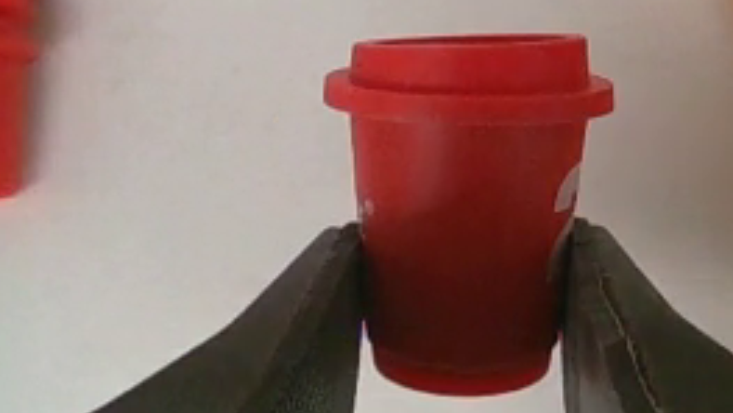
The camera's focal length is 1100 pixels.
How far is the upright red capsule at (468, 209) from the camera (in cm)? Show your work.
Real size ≈ 4.4 cm
Edges: (468, 34), (468, 394)
Size in the image = 394 - 34 = 360 px
Depth = focal length × real size / size in the image = 1100 × 4.4 / 360 = 13.4 cm
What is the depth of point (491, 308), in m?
0.130
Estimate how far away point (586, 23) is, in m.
0.273
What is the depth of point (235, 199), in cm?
27.3
